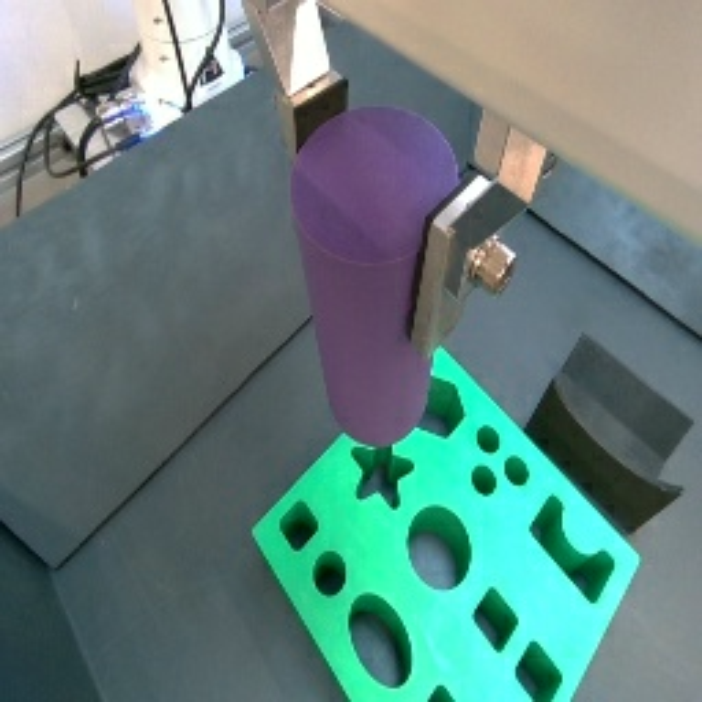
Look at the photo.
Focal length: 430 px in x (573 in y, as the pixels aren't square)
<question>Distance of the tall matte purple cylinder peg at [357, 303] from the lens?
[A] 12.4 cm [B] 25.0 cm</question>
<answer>A</answer>
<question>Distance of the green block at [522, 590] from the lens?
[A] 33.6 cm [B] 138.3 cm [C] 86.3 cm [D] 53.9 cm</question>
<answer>A</answer>
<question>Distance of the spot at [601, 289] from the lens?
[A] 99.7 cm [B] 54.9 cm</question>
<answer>B</answer>
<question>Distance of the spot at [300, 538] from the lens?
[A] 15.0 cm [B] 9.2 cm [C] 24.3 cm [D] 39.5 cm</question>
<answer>D</answer>
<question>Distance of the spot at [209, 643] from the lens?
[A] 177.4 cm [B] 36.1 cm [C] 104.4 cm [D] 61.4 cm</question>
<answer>B</answer>
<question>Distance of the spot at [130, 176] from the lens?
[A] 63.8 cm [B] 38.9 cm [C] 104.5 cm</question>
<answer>B</answer>
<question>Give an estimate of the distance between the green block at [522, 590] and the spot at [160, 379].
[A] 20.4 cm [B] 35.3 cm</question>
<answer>B</answer>
